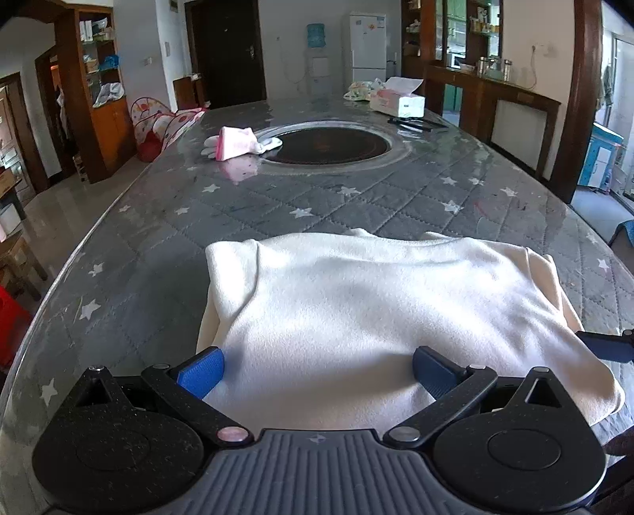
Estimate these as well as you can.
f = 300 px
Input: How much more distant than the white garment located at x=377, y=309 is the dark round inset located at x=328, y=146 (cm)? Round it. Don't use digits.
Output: Thirty centimetres.
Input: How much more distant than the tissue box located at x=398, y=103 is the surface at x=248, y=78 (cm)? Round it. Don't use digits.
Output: Two hundred eighty-nine centimetres.
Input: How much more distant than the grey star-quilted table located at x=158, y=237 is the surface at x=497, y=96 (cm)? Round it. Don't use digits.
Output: Ninety-eight centimetres.
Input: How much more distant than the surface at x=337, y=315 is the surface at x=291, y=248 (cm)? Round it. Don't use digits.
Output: Four centimetres.
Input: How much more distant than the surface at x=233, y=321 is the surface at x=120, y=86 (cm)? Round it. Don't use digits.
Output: Two hundred fourteen centimetres.
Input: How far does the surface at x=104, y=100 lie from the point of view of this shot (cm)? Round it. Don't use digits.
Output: Two hundred eighteen centimetres.
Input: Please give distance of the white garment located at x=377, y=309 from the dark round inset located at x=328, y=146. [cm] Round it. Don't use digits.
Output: Thirty-nine centimetres.
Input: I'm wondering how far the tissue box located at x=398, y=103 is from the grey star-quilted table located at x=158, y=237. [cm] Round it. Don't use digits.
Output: Fifty-eight centimetres.
